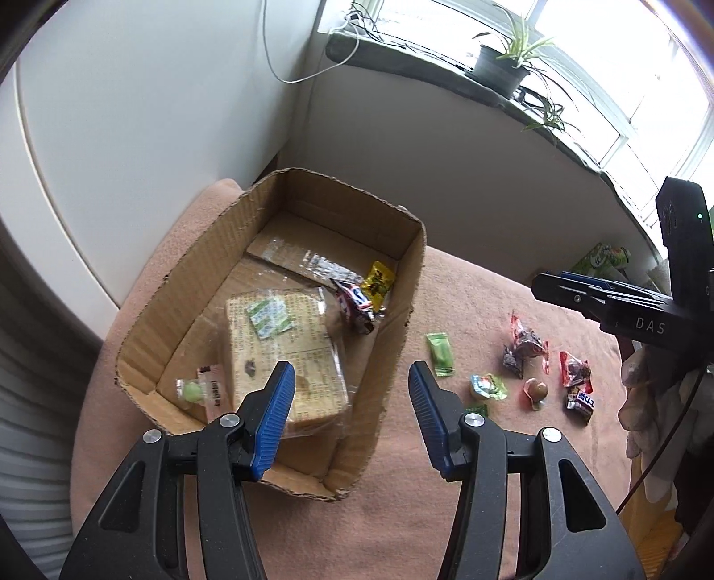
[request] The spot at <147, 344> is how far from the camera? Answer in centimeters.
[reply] About 15.3 cm
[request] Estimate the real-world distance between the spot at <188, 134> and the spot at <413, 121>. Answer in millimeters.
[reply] About 522 mm
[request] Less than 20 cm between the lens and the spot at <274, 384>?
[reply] Yep
